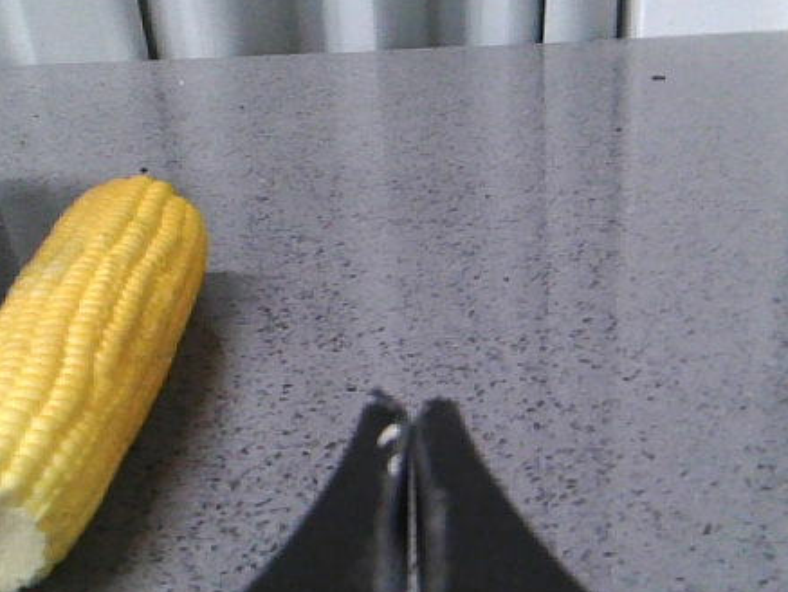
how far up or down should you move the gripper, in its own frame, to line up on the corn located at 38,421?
Down: 4.3 centimeters
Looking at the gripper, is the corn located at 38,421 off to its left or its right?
left
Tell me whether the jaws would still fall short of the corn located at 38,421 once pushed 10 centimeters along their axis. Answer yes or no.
No
